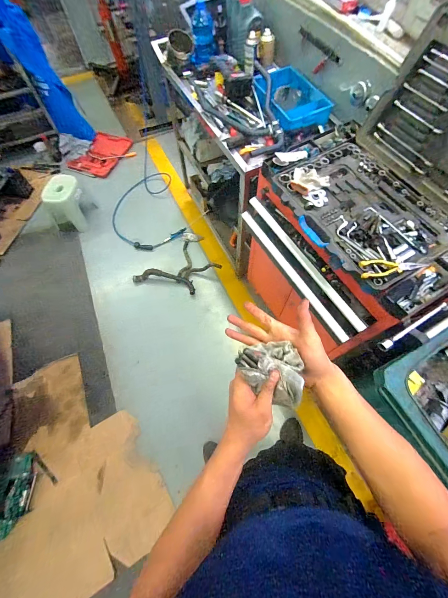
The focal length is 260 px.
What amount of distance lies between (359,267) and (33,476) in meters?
1.681

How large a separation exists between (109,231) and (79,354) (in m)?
0.946

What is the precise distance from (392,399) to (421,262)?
38.7 cm

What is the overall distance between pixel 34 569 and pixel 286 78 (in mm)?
2479

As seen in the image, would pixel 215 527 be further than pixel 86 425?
No

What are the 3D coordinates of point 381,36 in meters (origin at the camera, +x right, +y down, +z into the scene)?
(0.517, -0.862, 0.852)

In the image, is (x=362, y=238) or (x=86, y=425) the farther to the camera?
(x=86, y=425)

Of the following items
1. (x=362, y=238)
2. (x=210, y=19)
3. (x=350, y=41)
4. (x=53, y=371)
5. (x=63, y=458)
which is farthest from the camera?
(x=53, y=371)

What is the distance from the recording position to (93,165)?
7.529ft

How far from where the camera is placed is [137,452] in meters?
1.343

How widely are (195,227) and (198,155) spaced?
0.529m

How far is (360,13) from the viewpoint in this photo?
2.968ft

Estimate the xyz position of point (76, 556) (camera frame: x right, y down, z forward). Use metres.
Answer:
(-0.695, 1.215, 1.225)

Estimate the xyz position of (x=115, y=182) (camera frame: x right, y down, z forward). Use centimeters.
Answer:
(-92.6, -99.7, 222.1)

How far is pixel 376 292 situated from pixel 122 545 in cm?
159.4

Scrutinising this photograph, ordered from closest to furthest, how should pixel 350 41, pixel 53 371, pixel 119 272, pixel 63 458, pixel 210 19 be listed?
pixel 350 41 < pixel 210 19 < pixel 63 458 < pixel 53 371 < pixel 119 272

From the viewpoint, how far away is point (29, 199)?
2.125 meters

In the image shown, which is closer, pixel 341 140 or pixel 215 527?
pixel 215 527

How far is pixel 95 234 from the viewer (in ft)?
6.463

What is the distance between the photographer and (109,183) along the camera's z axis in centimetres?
221.2

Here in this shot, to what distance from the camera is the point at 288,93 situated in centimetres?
115.0

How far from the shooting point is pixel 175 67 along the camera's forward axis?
1272 millimetres

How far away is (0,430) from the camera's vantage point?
131.3cm
